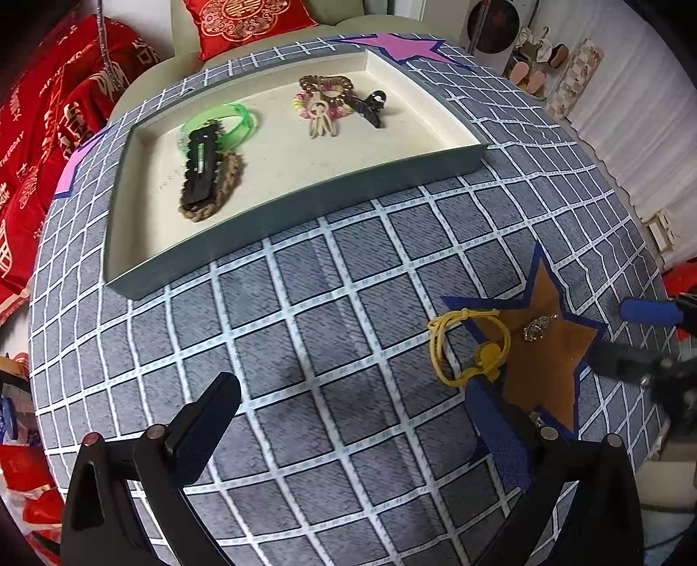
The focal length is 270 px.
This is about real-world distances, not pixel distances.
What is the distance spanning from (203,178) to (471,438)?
25.0 cm

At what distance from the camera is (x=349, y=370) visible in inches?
5.58

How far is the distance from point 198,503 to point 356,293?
0.17m

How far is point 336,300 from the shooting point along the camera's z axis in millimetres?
154

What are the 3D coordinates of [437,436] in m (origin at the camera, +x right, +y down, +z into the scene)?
(0.048, 0.078, 0.131)

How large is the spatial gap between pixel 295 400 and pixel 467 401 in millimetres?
88

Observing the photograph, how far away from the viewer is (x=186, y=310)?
0.486 ft

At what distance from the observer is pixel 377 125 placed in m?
0.20

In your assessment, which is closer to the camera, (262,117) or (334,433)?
(334,433)

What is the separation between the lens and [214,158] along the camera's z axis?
0.549 ft

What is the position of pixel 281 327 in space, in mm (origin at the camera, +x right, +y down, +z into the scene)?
(-40, 17, 148)

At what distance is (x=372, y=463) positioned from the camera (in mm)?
126

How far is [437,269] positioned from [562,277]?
0.374 ft

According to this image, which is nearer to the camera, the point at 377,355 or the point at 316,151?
the point at 377,355

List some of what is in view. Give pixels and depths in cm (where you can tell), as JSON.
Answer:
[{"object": "grey grid-patterned cloth", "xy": [331, 313], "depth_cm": 15.1}, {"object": "yellow hair tie", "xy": [470, 343]}]

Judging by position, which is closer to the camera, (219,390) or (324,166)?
(219,390)

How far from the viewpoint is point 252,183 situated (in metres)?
0.18

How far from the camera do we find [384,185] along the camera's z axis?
0.542 feet
